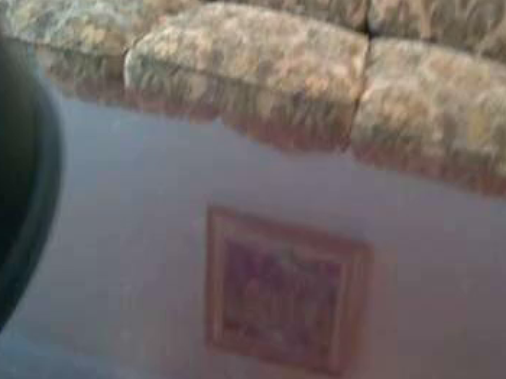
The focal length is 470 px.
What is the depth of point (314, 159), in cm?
69.5
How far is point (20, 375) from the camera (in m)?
0.36
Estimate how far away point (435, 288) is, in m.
0.51
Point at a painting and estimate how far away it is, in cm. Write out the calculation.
Position in the image: (284, 284)
Endpoints: (207, 275), (362, 311)
Apparent size = √((362 - 207)² + (311 - 275)²) = 159 px
Real size ≈ 15.8 cm
Distance from the camera = focal length × real size / apparent size = 470 × 15.8 / 159 = 46.7 cm
